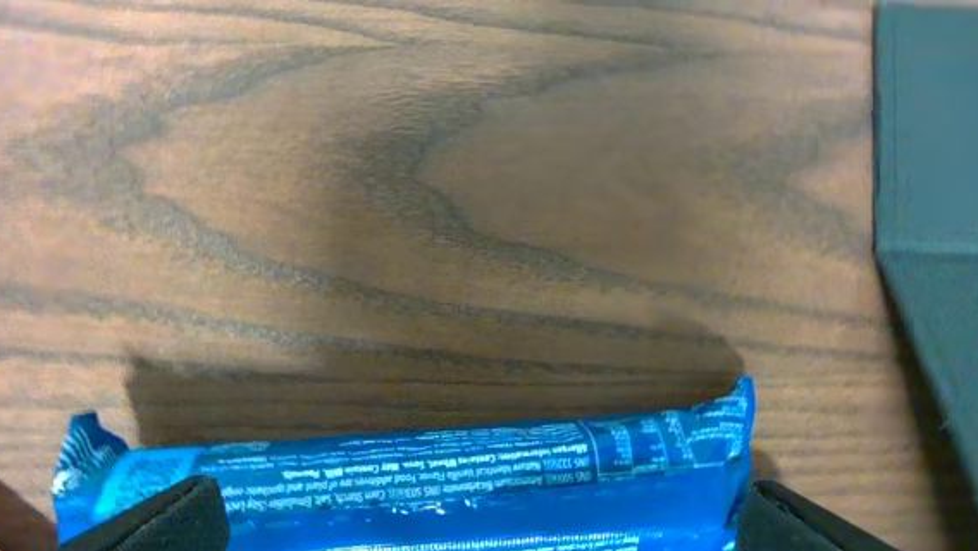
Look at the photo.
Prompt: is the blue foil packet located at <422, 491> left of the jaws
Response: Yes.

